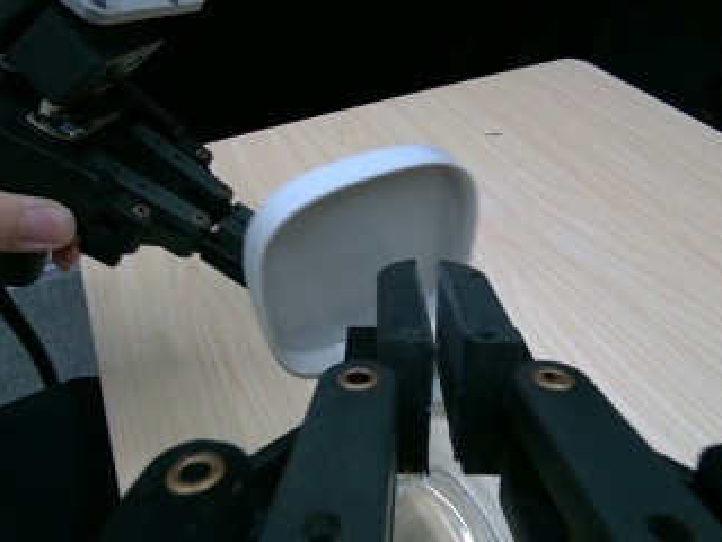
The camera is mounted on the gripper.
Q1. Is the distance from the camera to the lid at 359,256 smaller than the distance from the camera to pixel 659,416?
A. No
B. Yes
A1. B

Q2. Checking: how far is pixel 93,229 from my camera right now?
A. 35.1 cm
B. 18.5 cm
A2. B

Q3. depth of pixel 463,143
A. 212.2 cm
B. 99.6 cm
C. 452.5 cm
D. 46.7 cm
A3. D

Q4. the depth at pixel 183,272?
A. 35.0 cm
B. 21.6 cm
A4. A

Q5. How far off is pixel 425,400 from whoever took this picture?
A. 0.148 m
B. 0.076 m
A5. B

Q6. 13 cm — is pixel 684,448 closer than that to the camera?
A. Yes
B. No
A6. B

